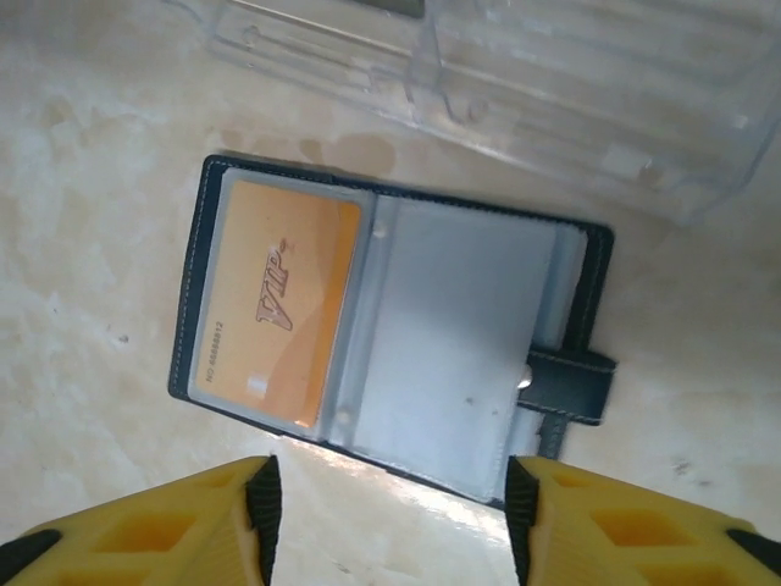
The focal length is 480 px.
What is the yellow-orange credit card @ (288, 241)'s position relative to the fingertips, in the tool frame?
left 38 millimeters / up 13 millimeters / forward 103 millimeters

